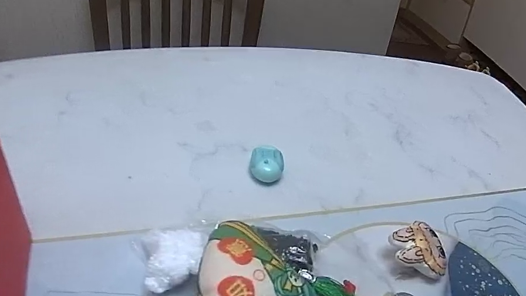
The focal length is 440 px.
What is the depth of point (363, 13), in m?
1.23
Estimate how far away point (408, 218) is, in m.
0.38
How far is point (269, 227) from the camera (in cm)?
34.1
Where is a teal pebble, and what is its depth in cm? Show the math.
Pixel: (267, 164)
Endpoints: (266, 145), (266, 183)
Size in pixels = 183 - 145 = 38 px
Physical size ≈ 3.5 cm
Depth = focal length × physical size / size in pixels = 440 × 3.5 / 38 = 40.5 cm
